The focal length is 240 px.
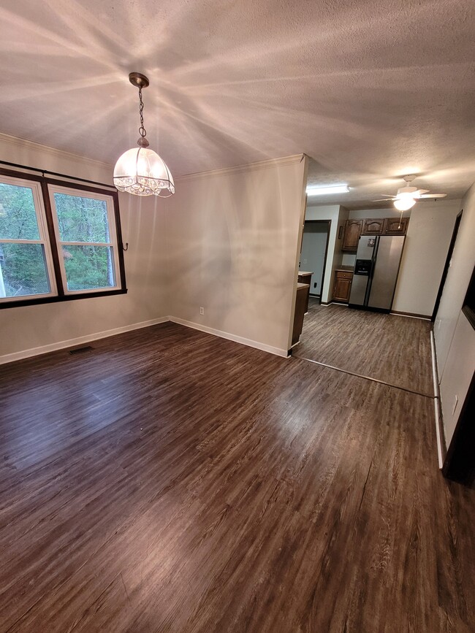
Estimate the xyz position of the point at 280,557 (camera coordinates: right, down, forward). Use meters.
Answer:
(0.22, 1.21, 1.23)

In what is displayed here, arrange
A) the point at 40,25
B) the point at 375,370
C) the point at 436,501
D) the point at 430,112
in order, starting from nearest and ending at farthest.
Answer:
the point at 40,25 < the point at 436,501 < the point at 430,112 < the point at 375,370

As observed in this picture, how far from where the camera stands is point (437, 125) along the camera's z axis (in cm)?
207

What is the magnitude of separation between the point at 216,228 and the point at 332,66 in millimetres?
2563

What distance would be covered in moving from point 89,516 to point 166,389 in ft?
4.22

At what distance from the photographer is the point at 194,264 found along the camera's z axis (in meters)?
4.30

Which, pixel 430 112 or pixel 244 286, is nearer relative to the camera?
pixel 430 112

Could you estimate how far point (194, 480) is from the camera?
162cm

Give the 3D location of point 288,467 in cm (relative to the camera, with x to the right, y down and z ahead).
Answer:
(36, 108, 175)

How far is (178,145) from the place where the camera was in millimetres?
2758

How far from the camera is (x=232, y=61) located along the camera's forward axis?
1.48 m

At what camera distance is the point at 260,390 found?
2.67 m

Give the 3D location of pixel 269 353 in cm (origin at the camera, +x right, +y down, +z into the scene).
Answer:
(46, 54, 358)

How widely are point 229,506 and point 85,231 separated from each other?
3.81 meters

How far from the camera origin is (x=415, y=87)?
5.29 ft

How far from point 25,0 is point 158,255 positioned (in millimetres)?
3383

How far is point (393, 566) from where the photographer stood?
1.20m

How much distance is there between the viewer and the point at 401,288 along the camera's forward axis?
18.5 ft

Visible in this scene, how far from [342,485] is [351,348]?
8.31 feet

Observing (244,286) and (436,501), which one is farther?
(244,286)

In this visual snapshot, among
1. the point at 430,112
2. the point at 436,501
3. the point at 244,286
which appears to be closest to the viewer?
the point at 436,501

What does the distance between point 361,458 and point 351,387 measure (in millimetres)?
1041

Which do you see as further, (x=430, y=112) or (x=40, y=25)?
(x=430, y=112)
